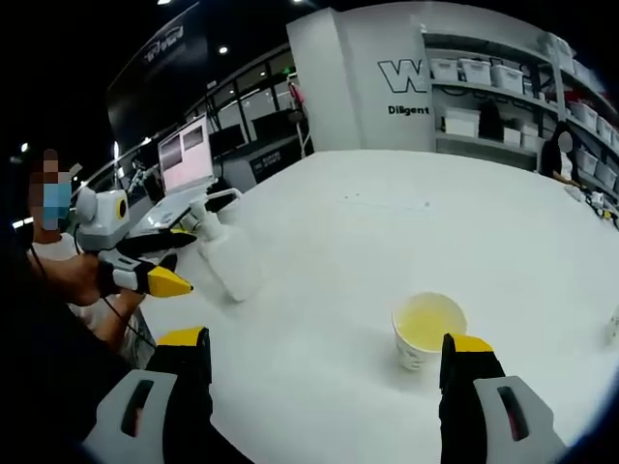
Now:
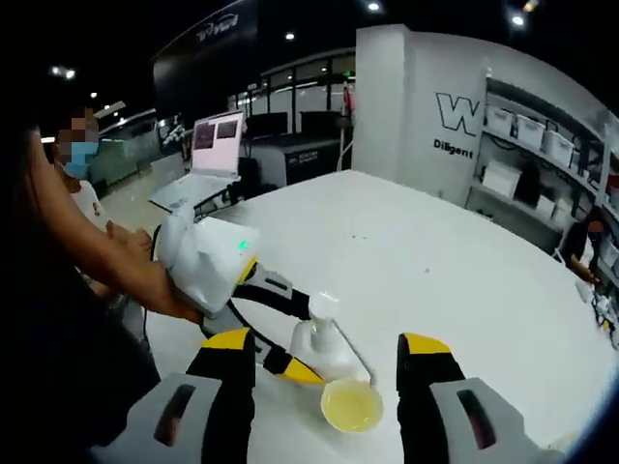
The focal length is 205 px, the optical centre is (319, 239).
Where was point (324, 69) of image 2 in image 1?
[263, 73]
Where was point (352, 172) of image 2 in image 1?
[320, 153]
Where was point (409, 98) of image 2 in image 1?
[352, 75]
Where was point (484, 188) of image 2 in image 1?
[448, 135]
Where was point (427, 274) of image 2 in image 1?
[428, 207]
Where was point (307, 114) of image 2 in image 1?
[258, 120]
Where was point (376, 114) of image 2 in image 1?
[325, 99]
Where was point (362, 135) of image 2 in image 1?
[317, 124]
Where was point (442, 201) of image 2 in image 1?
[415, 152]
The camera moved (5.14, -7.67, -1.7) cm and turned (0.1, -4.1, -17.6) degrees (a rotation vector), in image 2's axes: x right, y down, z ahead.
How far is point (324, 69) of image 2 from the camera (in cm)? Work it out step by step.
In image 1: (263, 73)
Lens distortion: too large to triangulate
Estimated depth ≈ 288.8 cm
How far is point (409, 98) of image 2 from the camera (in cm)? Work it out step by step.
In image 1: (352, 75)
Lens distortion: too large to triangulate
Estimated depth ≈ 197.4 cm
